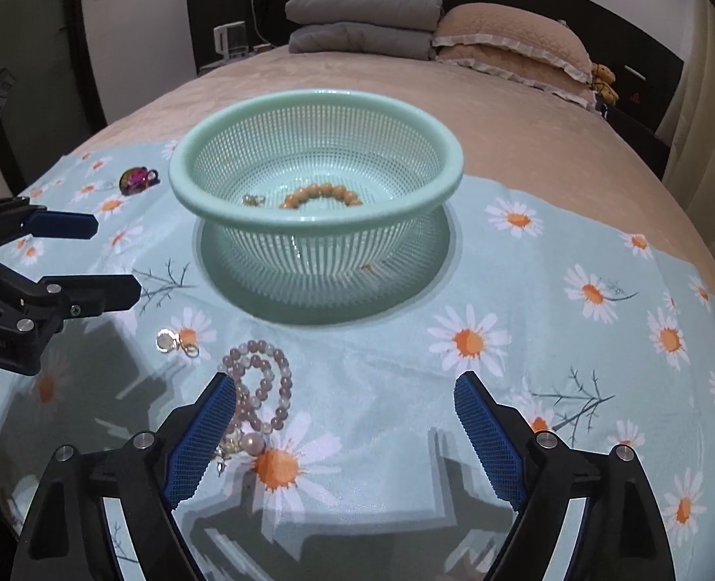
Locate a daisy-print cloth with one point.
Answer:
(519, 280)

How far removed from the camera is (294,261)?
184 mm

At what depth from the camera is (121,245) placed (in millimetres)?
218

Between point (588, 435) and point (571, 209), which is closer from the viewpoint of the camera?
point (588, 435)

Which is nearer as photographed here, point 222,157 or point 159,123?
point 222,157

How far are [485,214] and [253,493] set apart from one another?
27.3 centimetres

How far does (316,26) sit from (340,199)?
1234 millimetres

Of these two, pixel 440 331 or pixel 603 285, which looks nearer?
pixel 440 331

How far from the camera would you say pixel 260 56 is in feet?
3.086

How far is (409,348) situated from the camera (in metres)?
0.180

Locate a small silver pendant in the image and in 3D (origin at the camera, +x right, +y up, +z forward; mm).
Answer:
(169, 342), at (-121, -34, 174)

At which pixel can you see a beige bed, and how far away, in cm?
(519, 123), 47.2 cm

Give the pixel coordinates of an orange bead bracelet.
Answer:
(321, 190)

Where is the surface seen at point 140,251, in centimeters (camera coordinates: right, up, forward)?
(-18.3, 3.3, 21.7)

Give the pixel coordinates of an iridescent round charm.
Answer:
(136, 178)

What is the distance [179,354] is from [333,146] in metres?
0.240

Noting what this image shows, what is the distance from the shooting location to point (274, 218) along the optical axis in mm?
136

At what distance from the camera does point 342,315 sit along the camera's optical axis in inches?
7.60

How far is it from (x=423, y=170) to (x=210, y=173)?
0.173 m

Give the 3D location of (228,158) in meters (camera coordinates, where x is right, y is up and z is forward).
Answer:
(-0.112, 0.117, 0.241)

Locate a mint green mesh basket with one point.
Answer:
[220,204]

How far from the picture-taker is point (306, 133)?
28.1cm

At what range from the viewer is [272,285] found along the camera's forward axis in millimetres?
205
